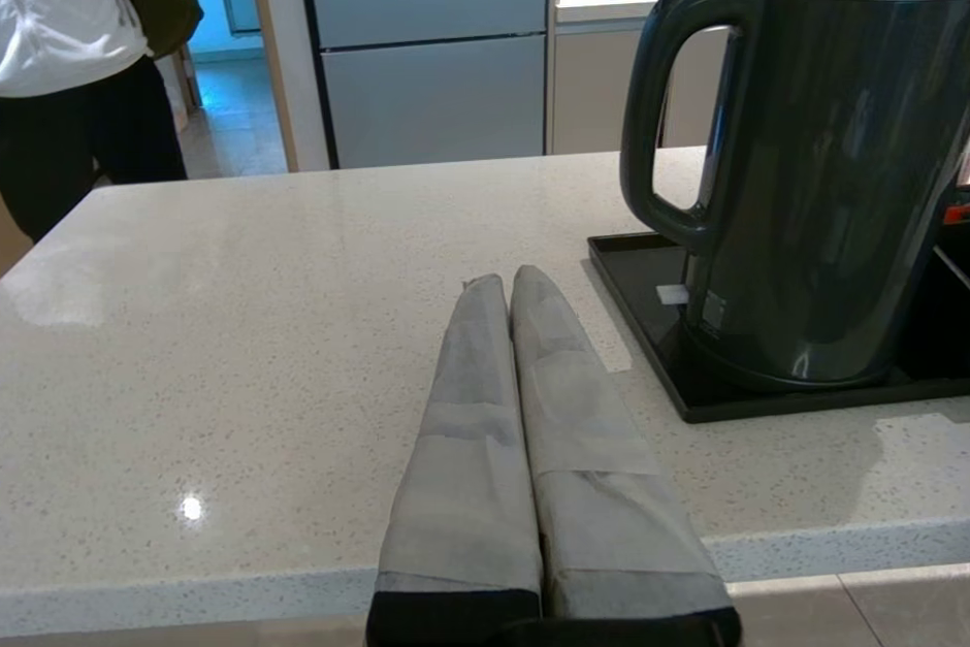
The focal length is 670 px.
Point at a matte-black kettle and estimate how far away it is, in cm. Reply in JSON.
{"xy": [869, 35], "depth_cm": 32.2}
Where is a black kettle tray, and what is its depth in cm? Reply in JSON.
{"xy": [635, 257], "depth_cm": 61.3}
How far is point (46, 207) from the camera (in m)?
1.52
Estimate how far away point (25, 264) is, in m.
0.66
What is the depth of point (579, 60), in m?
2.06
